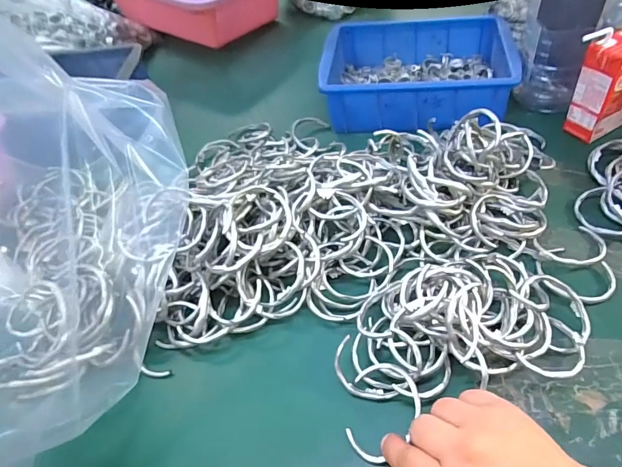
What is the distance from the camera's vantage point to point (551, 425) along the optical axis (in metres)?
0.273

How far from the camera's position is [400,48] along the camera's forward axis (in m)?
0.593

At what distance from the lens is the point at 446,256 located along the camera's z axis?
37.5 cm

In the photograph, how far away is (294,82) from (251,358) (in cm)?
45.6

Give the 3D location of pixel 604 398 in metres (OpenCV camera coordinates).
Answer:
(0.221, 0.124, 0.275)

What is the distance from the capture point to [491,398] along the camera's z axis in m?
0.244

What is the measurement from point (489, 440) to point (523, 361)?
9.7 centimetres

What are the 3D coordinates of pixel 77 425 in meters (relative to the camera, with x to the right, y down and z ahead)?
(-0.157, 0.133, 0.307)

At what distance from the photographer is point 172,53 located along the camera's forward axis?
2.539 ft

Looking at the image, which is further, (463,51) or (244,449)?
(463,51)

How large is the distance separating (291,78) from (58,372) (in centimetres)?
50.7

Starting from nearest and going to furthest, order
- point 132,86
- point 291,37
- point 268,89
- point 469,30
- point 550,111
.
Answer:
point 132,86, point 550,111, point 469,30, point 268,89, point 291,37

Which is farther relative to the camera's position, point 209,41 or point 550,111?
point 209,41

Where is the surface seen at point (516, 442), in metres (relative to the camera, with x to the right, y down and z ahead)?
(0.117, 0.119, 0.214)

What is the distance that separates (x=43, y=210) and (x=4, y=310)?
15.1 centimetres

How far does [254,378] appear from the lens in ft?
1.162

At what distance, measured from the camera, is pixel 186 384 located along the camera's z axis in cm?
36.0

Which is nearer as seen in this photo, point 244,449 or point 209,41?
point 244,449

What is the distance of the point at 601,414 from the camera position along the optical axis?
27.0 centimetres

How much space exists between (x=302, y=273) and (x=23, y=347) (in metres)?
0.243

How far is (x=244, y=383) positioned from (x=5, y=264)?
271 mm

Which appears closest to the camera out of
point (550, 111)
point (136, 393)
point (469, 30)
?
point (136, 393)

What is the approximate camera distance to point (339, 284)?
39.2 centimetres
